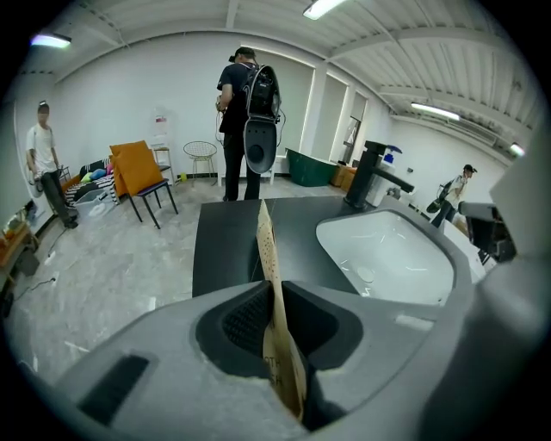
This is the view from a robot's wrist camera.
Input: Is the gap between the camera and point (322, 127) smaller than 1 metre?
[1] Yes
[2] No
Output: 2
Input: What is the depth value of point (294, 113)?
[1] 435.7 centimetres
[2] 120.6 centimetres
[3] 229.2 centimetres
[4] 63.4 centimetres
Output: 3
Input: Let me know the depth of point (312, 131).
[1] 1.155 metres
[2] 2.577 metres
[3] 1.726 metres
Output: 2
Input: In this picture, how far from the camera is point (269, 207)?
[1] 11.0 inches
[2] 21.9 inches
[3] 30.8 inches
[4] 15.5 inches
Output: 1
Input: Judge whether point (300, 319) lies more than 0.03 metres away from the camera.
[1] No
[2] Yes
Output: 2
